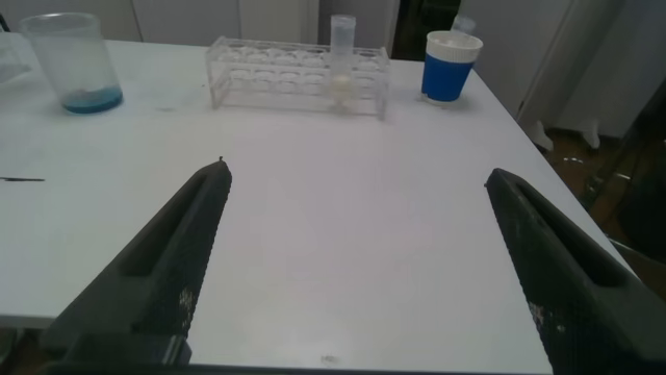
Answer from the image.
Prompt: Is it the case that pixel [582, 136] is closer to the camera than pixel [354, 102]? Return a boolean.
Response: False

Prompt: Is pixel [248, 316] in front of pixel [418, 191], as seen from the camera? Return a boolean.
Response: True

Prompt: I wonder if pixel [628, 103] is further away from the camera than pixel [230, 259]. Return a boolean.
Response: True

Prompt: What distance is pixel [474, 101] from the camera at? Reply in plain English.
Response: The camera depth at pixel [474, 101] is 53.2 cm.

Prompt: Distance of pixel [248, 316] relative to pixel [230, 259]? Reply in plain English.
Response: The Euclidean distance from pixel [230, 259] to pixel [248, 316] measures 5.4 cm.

